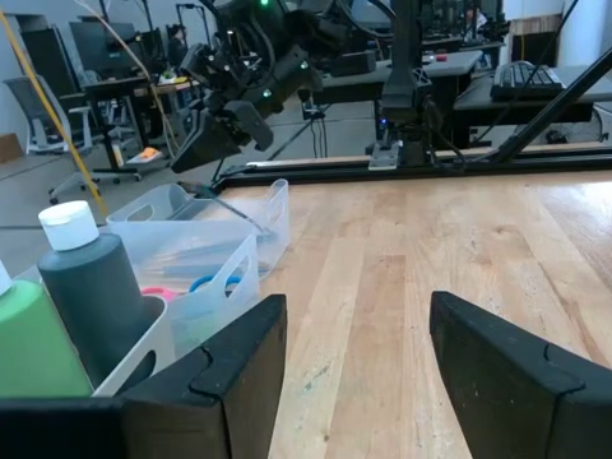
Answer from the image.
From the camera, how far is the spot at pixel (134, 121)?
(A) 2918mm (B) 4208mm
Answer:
B
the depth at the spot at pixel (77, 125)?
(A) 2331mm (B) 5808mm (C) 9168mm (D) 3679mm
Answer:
D
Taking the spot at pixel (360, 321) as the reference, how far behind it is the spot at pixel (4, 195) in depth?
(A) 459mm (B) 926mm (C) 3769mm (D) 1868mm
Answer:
C
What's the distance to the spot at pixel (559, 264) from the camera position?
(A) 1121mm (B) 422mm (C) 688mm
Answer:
B
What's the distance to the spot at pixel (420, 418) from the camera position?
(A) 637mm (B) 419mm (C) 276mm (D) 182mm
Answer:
C
